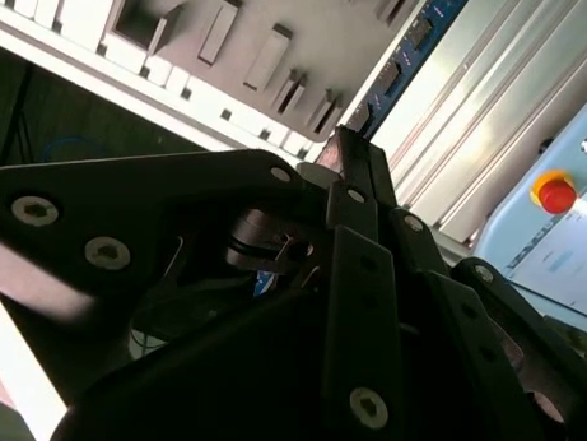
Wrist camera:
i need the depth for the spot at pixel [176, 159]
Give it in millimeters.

Approximately 103 mm

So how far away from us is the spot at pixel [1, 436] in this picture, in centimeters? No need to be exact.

Approximately 207 cm

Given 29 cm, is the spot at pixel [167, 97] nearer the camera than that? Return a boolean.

False

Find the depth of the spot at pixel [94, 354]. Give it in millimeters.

Approximately 74 mm

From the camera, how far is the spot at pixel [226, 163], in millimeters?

Approximately 110 mm

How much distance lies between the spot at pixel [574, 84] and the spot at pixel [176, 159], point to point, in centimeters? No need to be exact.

Approximately 43 cm

